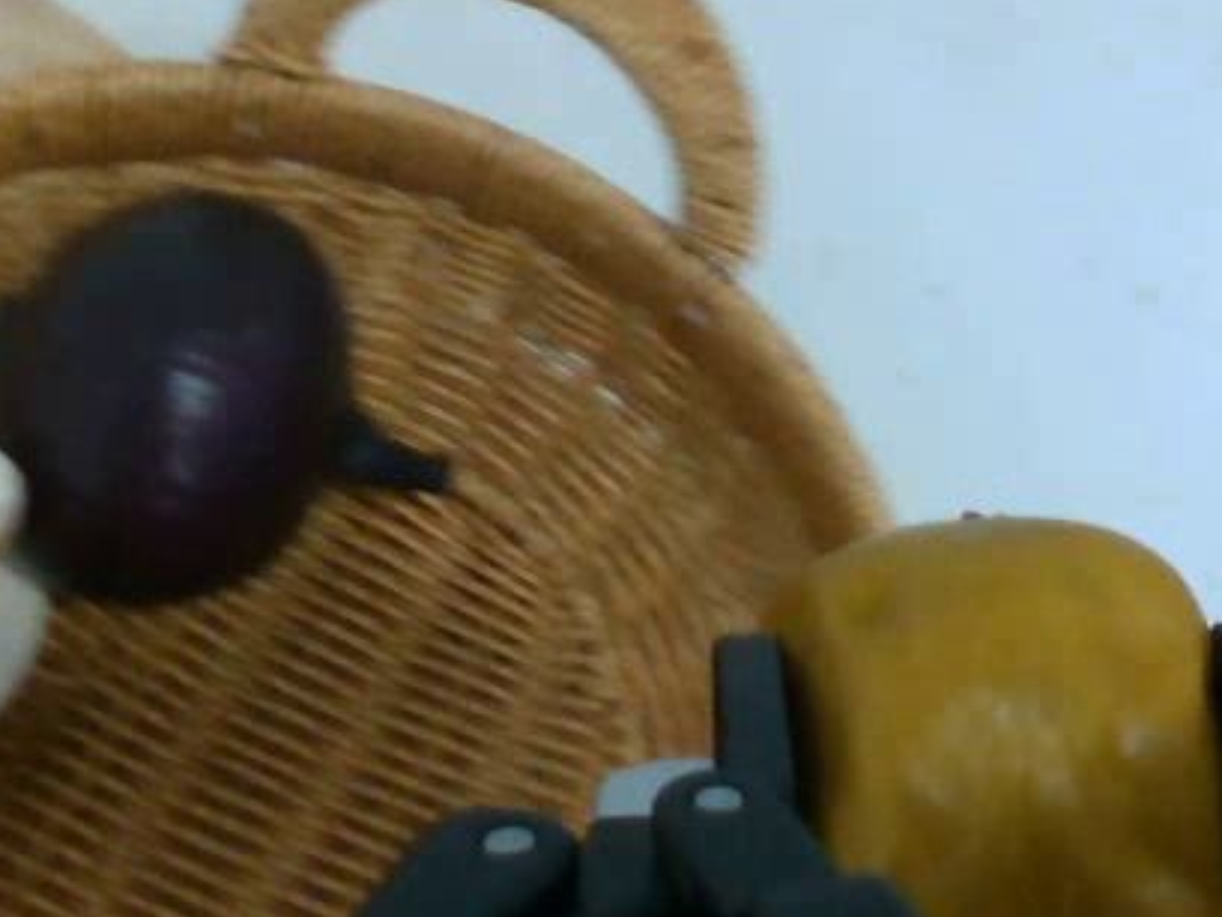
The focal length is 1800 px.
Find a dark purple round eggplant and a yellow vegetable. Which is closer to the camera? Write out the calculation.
Dark purple round eggplant: at (162, 383), depth ~ 31.6 cm
Yellow vegetable: at (999, 676), depth ~ 17.5 cm
Depths: 17.5 < 31.6
Closer to the camera: yellow vegetable
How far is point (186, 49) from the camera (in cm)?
43.8
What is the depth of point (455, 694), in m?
0.38
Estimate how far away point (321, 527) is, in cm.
38.8
